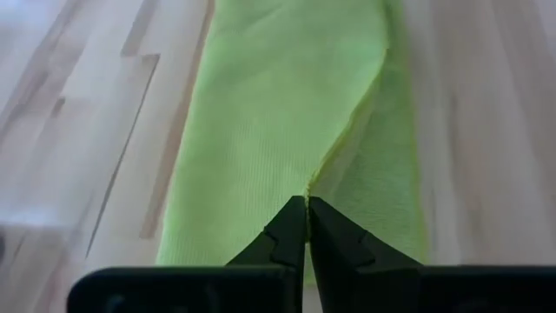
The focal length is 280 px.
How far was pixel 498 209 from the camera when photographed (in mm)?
149

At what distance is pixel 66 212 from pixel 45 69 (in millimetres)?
156

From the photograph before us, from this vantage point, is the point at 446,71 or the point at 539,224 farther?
the point at 446,71

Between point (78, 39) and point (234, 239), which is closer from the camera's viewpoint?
point (234, 239)

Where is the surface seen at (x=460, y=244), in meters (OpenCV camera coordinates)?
(0.094, 0.044, 0.145)

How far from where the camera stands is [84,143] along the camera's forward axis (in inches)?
8.57

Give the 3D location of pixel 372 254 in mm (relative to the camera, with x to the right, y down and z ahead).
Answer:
(20, 21, 62)

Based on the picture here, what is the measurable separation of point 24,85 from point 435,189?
13.81 inches

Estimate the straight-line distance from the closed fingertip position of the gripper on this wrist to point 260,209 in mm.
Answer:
59

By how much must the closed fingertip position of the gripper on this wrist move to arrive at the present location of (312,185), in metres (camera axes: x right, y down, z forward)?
(0.008, -0.004, 0.053)

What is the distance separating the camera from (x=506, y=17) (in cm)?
19.8

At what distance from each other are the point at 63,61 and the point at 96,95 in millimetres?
67

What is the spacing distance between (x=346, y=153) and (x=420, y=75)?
0.081m

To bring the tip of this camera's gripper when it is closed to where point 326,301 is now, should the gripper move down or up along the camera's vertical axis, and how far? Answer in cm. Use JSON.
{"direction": "down", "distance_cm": 2.1}

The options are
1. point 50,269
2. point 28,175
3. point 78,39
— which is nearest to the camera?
point 50,269

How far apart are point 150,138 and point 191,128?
0.120 feet

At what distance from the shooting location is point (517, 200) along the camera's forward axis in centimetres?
14.9

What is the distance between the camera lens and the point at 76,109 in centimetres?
23.4

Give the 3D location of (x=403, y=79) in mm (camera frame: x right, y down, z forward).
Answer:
(84, -54, 190)

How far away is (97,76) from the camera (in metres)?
0.246

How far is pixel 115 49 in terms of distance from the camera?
0.257m

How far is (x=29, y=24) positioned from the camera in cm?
29.7

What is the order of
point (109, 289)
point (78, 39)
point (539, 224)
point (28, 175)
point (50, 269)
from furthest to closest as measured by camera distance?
point (78, 39)
point (28, 175)
point (50, 269)
point (539, 224)
point (109, 289)

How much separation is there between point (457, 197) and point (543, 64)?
0.110m

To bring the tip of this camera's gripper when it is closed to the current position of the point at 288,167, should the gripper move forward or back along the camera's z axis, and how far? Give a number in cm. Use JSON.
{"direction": "forward", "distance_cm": 6.0}

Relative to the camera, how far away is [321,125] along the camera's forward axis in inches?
6.98

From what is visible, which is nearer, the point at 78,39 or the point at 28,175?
the point at 28,175
